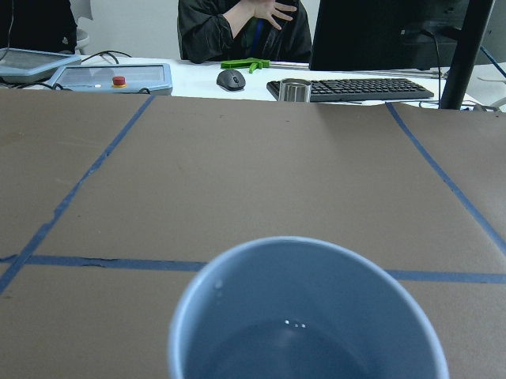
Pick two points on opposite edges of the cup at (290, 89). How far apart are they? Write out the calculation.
Physical span ≈ 5.3 cm
Edges: (280, 89), (310, 91)
Span in the image = √((310 − 280)² + (91 − 89)²) = 30 px
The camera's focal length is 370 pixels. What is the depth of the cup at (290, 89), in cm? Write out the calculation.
Depth = focal length × physical span ÷ span in the image = 370 × 5.3 ÷ 30 = 65.4 cm
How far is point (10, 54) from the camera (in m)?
1.06
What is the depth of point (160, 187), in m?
0.38
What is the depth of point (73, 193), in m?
0.36
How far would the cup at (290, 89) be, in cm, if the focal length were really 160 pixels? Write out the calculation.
Depth = focal length × physical span ÷ span in the image = 160 × 5.3 ÷ 30 = 28.3 cm
